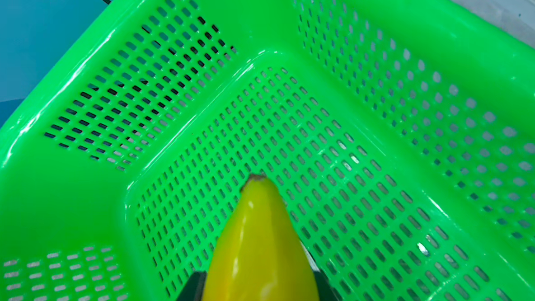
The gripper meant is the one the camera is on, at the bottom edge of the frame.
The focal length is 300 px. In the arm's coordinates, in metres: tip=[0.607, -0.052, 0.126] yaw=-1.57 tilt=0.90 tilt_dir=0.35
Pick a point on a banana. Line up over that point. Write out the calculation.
Banana: pixel (255, 225)
Spot straight below the gripper: (259, 288)
Offset right in the image ~ 0.007 m
Offset up in the image ~ 0.017 m
Image right, in the arm's axes = (cos(yaw), sin(yaw)) = (cos(-1.57), sin(-1.57)) = (0.001, -1.000)
Image up, in the arm's axes = (-sin(yaw), cos(yaw)) = (1.000, 0.001)
Move = offset right * image right + offset up * image up = 0.007 * (0.001, -1.000) + 0.017 * (1.000, 0.001) = (0.017, -0.007) m
Goal = tip + move = (0.607, -0.052) + (0.017, -0.007) = (0.624, -0.059) m
Distance to move = sqrt(0.017**2 + (-0.007)**2) = 0.018 m
Already lined up (within 0.02 m)? 0.018 < 0.02, so yes
